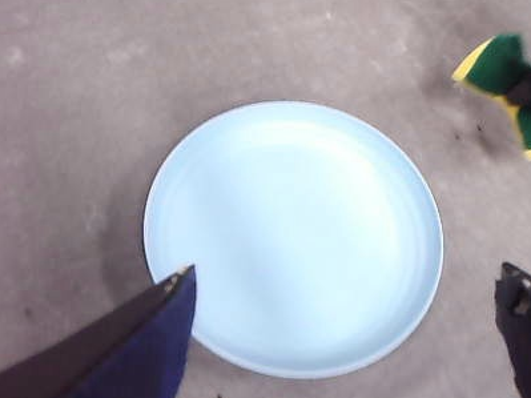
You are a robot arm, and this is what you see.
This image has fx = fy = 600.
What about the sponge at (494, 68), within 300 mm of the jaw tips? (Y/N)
N
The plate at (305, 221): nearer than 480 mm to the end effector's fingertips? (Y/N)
Y
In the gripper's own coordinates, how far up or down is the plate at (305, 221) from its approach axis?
down by 117 mm
